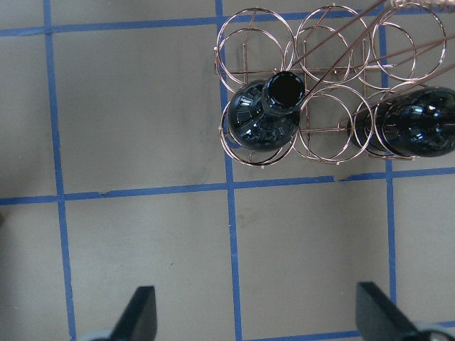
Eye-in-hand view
How far left/right must the TCP travel to sit in line with the bottle at (275, 128), in cm? -> 3.1 cm to the right, roughly.
As seen by the hand camera, should the hand move up or down to line up on the bottle at (275, 128)? -> Go up.
